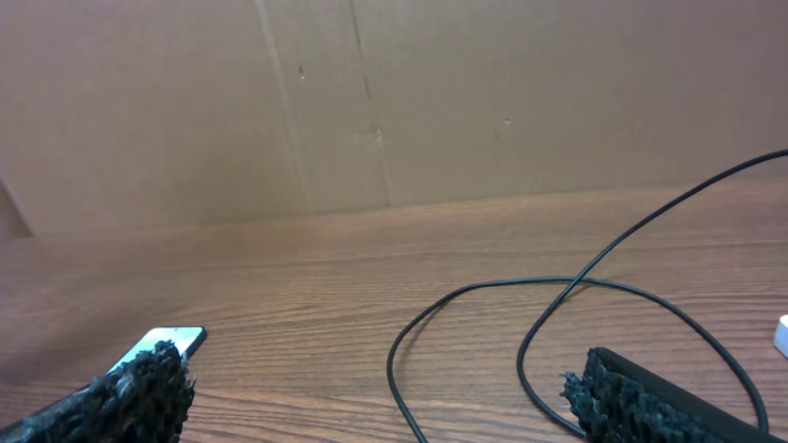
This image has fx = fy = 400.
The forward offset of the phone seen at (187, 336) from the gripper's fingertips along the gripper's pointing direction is 25.8cm.
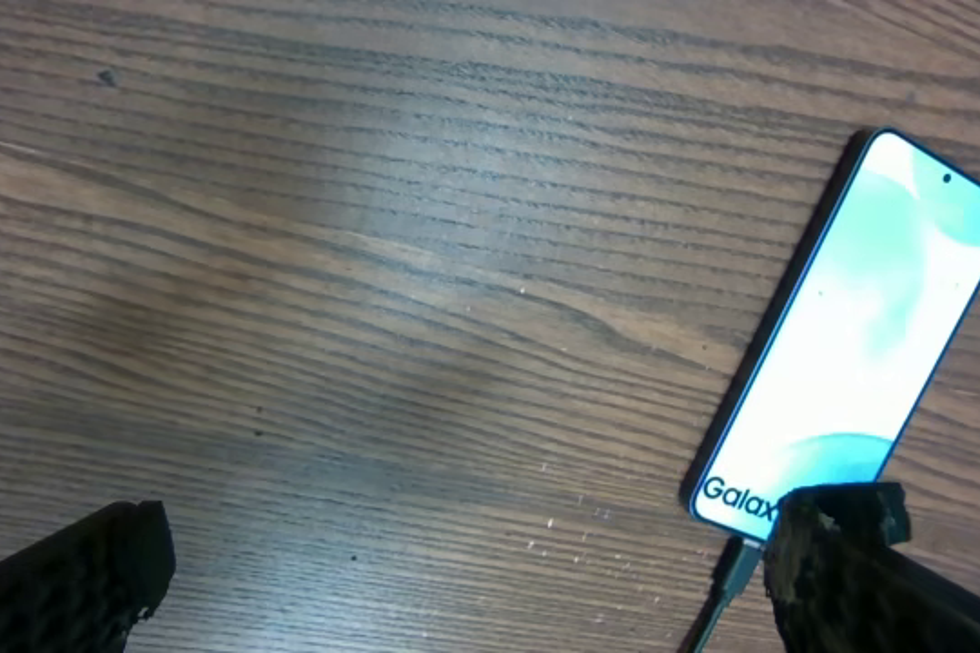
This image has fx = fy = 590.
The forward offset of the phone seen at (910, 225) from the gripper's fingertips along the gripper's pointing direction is 14.0cm.
